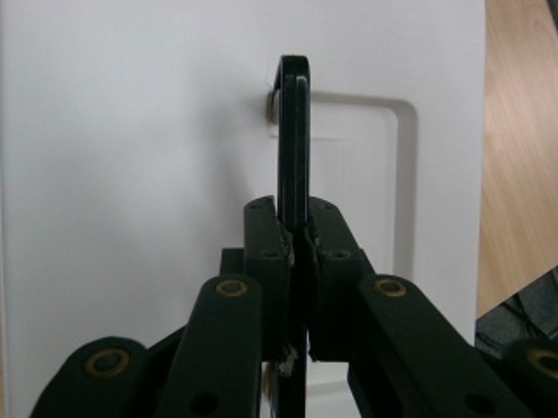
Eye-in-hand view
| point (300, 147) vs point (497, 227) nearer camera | Point (300, 147) |
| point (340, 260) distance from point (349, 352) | 21 millimetres |
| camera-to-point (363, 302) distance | 70 millimetres |
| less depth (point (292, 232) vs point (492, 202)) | Point (292, 232) |
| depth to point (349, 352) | 81 millimetres |
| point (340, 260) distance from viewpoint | 77 millimetres |
